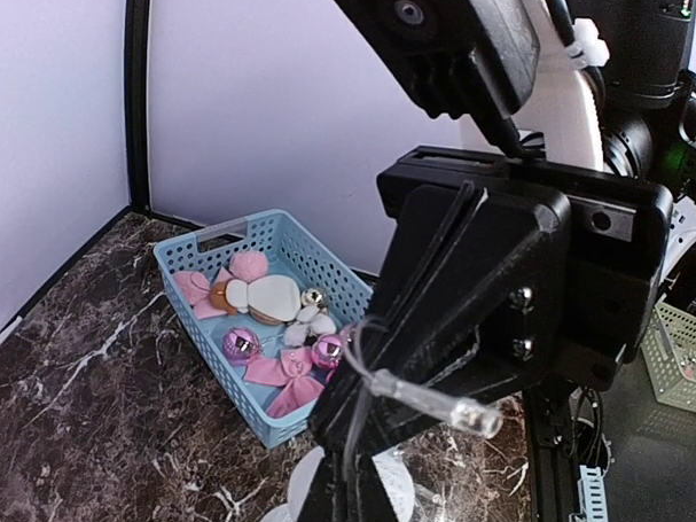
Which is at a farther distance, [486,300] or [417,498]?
[417,498]

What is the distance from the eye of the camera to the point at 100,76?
1.574 ft

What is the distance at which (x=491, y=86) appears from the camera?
0.251 ft

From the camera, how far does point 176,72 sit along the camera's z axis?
55.4cm

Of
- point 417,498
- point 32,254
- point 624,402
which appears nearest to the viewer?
point 417,498

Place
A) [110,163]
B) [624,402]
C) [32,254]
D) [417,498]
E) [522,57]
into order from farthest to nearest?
[110,163]
[624,402]
[32,254]
[417,498]
[522,57]

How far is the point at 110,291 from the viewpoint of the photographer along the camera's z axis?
1.609ft

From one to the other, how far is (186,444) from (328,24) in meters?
0.56

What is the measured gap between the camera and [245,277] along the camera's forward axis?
53.6 cm

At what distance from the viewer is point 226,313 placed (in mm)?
505

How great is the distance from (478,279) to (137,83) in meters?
0.68

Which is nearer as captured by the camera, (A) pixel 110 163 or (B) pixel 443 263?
(B) pixel 443 263

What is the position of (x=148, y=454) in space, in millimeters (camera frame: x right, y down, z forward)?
(-207, 202, 339)

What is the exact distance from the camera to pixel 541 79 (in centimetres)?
8.9

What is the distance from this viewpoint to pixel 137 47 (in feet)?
1.68

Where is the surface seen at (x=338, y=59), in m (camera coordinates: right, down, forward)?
(-0.012, -0.287, 0.510)

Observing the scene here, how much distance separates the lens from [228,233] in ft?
1.77

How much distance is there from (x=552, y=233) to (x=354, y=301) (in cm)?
42.4

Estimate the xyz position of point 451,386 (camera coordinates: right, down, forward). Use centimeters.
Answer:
(3.1, 3.8, 11.2)

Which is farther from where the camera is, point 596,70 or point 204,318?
point 204,318

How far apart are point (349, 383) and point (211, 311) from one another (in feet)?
1.46

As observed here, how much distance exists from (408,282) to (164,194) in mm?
720

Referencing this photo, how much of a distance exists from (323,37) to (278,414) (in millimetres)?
493
